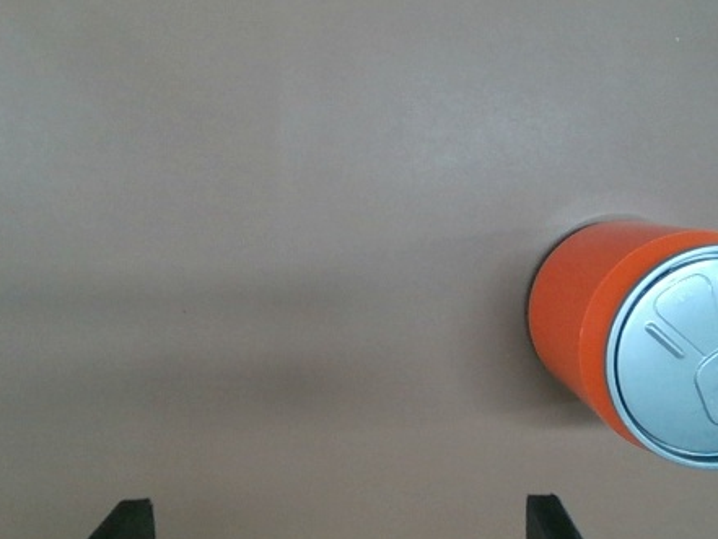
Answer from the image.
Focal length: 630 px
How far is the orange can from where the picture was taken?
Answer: 0.441 m
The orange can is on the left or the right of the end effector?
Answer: right
